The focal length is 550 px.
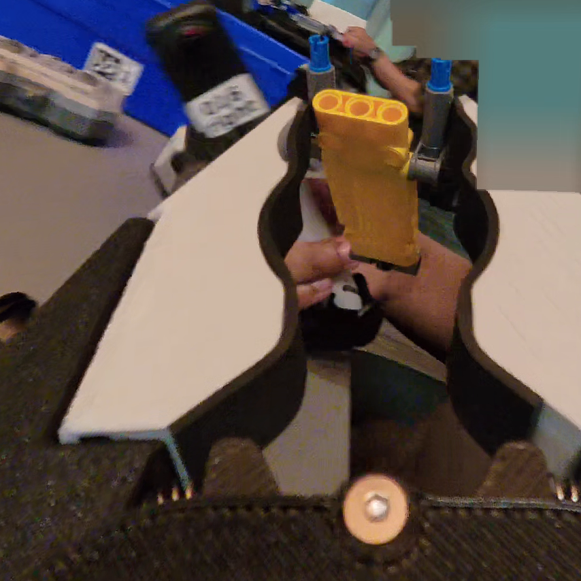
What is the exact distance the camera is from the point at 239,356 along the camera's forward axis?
7.6cm

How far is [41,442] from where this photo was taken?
73mm

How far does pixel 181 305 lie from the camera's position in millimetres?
84

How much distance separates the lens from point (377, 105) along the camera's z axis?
0.125 metres

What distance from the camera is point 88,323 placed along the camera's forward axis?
0.084 m

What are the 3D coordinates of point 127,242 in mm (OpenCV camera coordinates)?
(-25, -9, 95)

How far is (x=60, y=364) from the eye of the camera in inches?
3.14

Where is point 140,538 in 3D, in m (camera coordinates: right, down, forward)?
(-0.012, 0.021, 0.059)

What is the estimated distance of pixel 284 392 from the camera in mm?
78

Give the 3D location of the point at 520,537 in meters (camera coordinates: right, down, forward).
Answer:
(0.022, 0.022, 0.054)

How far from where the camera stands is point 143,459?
69mm

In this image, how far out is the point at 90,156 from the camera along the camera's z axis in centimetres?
38.7
